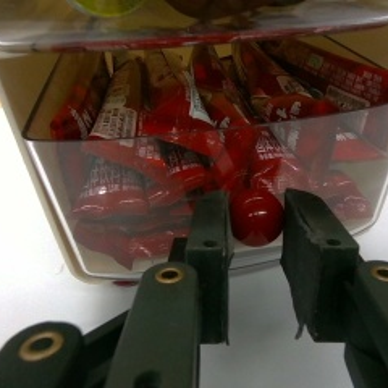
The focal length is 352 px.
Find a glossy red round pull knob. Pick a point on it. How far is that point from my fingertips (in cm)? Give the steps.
Where the fingertips would meet: at (257, 217), depth ≈ 11.4 cm
Glossy red round pull knob: at (254, 219), depth ≈ 8.8 cm
Ahead = object depth - fingertip depth = 8.8 - 11.4 = -2.6 cm
Right of the fingertips ≈ -0.3 cm
Down from the fingertips ≈ -0.1 cm
Distance = √(ahead² + right² + down²) = √((-2.6)² + (-0.3)² + (-0.1)²) = 2.6 cm
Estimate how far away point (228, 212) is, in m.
0.09
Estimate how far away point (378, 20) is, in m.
0.09
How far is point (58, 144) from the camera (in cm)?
9.8
